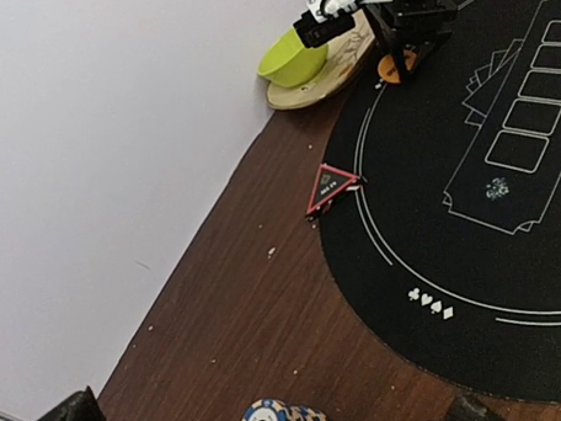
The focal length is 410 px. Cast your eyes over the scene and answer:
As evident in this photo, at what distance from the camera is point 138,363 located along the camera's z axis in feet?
1.596

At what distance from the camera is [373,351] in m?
0.281

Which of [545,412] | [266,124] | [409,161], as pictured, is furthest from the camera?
[266,124]

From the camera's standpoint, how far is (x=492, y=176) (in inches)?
11.23

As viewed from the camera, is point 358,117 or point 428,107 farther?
point 358,117

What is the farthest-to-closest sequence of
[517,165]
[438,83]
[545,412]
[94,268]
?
[94,268] > [438,83] > [517,165] > [545,412]

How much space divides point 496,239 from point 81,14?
51.2cm

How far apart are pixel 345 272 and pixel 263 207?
17.1 centimetres

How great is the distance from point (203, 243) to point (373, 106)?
27.7 cm

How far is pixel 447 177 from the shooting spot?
31.7 cm

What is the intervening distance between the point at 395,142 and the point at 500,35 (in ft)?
0.530

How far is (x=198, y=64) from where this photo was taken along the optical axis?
0.543m

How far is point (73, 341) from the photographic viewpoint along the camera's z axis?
494 mm

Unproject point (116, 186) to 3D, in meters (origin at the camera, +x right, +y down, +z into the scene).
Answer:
(-0.211, -0.031, 0.504)

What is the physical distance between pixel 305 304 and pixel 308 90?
0.311m

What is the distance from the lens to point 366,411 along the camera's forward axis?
257 millimetres

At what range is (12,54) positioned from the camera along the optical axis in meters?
0.402

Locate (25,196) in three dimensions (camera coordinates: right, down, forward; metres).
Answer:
(-0.311, -0.017, 0.439)

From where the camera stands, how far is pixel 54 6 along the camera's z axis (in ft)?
1.376

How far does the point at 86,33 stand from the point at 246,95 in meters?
0.245

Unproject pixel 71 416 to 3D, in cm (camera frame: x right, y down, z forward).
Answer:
(-4.7, 4.7, 7.8)

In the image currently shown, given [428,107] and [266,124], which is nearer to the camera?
[428,107]
